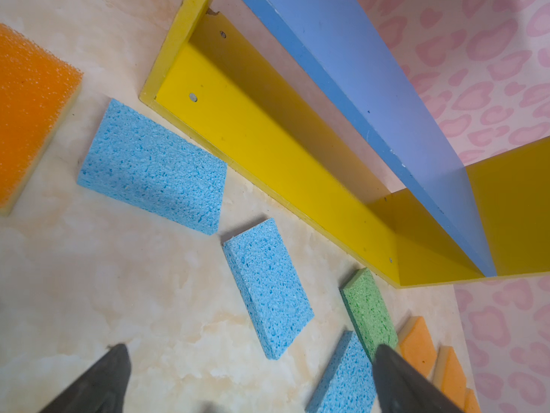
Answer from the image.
Do the jaws appear to the right of the light blue sponge seen at x=342, y=400?
No
would moving the gripper left put more distance between it and the green sponge seen at x=362, y=298?
Yes
To reach the green sponge seen at x=362, y=298, which vertical direction in the picture must the light blue sponge seen at x=342, y=400 travel?
Up
